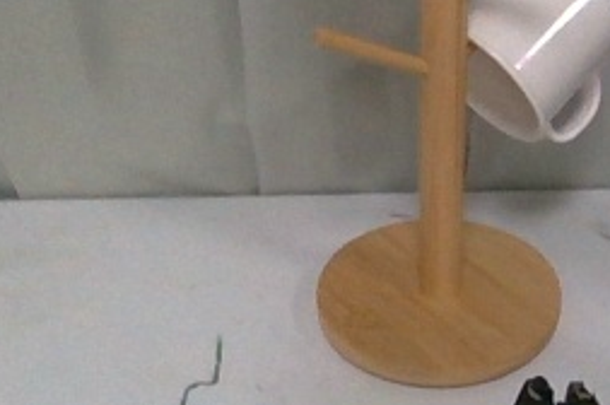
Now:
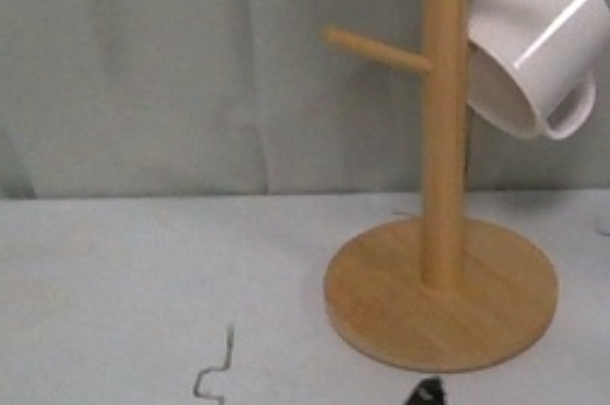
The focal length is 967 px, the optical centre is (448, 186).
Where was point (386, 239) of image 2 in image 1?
[383, 245]
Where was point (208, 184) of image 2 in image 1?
[197, 185]
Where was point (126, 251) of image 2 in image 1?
[111, 257]
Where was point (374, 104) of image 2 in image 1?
[370, 104]
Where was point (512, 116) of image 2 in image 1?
[514, 118]
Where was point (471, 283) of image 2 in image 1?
[470, 292]
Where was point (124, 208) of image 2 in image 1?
[109, 210]
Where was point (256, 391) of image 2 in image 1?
out of view
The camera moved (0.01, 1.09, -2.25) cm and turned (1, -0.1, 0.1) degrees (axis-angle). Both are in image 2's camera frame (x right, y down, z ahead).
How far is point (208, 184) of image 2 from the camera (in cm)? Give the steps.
Match in image 1: (197, 185)
Lens distortion: small
Corrected for the turn = (197, 185) rotated by (-1, 0.1, -0.1) degrees = (199, 202)
Parallax in y = 202 − 184 = 18 px
Pixels from centre = 202 − 186 = 16 px
Depth = (focal length × move down − pixels from centre × move ahead) / parallax = (967 × 1.09 − 16 × (-2.25)) / 18 = (1054.03 − (-36)) / 18 = 1090.03 / 18 = 60.6 cm
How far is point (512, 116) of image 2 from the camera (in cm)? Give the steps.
Match in image 1: (514, 118)
Lens distortion: small
Corrected for the turn = (514, 118) rotated by (-1, 0.1, -0.1) degrees = (516, 135)
Parallax in y = 135 − 116 = 19 px
Pixels from centre = 135 − 186 = -51 px
Depth = (focal length × move down − pixels from centre × move ahead) / parallax = (967 × 1.09 − (-51) × (-2.25)) / 19 = (1054.03 − 114.75) / 19 = 939.28 / 19 = 49.4 cm
